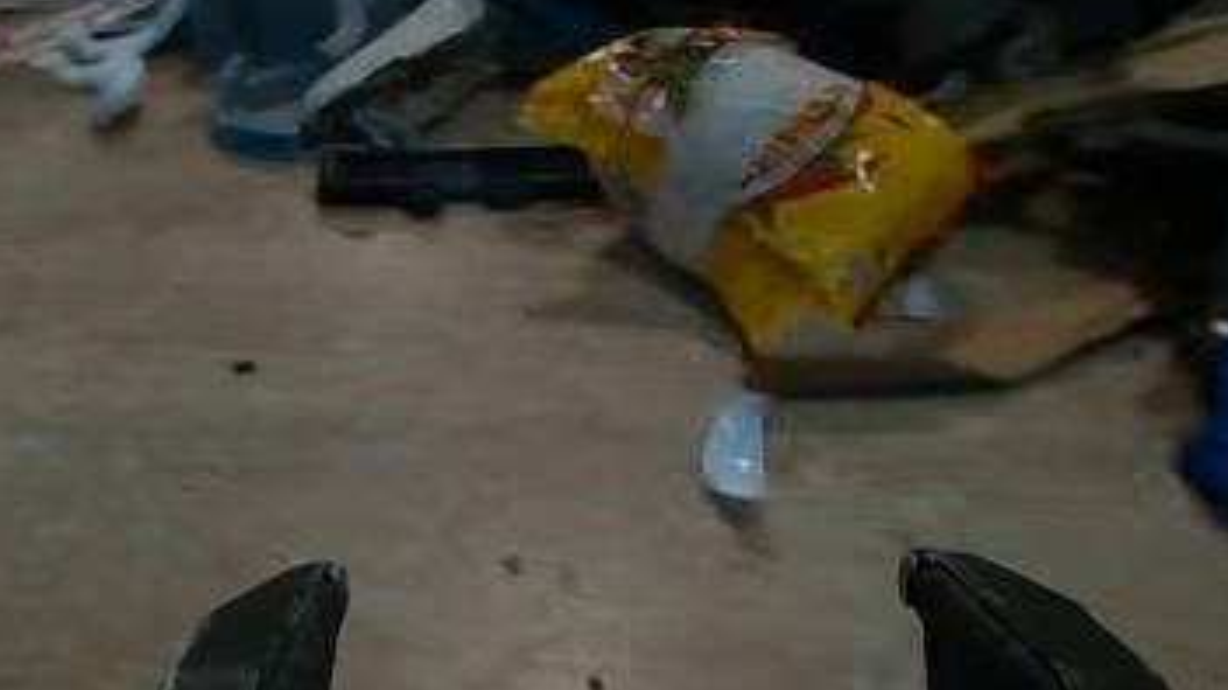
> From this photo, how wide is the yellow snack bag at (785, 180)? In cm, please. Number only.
6
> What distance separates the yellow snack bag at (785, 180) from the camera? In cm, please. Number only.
35
